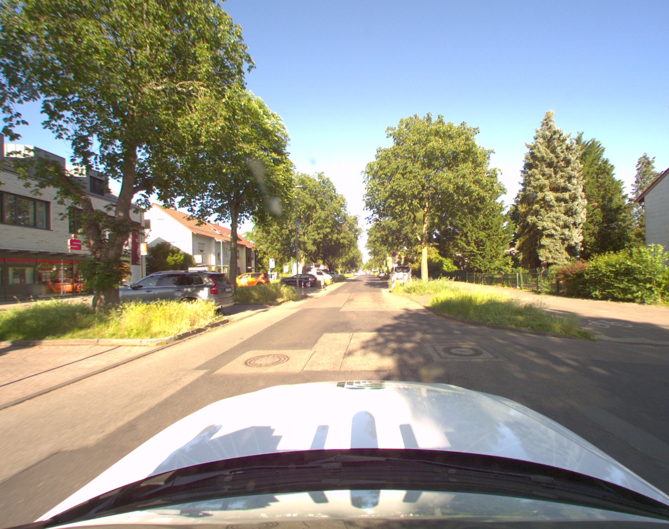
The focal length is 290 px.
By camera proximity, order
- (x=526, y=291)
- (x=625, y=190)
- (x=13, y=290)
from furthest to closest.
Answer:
(x=625, y=190) > (x=13, y=290) > (x=526, y=291)

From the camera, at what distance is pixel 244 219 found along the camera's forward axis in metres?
20.6

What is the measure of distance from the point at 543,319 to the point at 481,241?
62.7 feet

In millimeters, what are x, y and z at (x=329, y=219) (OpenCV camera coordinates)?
(-393, -4947, 33340)

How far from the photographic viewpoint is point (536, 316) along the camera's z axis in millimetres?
7553

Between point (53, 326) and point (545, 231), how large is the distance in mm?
31336

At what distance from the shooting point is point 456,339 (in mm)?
6271

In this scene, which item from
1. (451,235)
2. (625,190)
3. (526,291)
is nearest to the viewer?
(526,291)

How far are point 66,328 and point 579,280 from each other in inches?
704

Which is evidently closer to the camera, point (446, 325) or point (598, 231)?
point (446, 325)

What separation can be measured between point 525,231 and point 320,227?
21664 millimetres

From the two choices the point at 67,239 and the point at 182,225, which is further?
the point at 182,225

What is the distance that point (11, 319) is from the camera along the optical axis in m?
9.49

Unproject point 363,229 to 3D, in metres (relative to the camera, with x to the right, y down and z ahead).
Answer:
(3.48, -4.03, 33.98)

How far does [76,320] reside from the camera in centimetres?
855

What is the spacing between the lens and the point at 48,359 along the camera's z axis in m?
6.19

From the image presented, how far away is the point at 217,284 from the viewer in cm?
1125

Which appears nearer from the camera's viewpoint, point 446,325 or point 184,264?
point 446,325

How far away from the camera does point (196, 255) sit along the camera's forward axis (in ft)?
123

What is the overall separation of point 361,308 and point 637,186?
31.8 meters

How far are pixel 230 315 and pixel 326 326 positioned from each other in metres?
5.09

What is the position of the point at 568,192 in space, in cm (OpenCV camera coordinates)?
(2070, -629, 2459)

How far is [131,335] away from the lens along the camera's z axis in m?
7.51
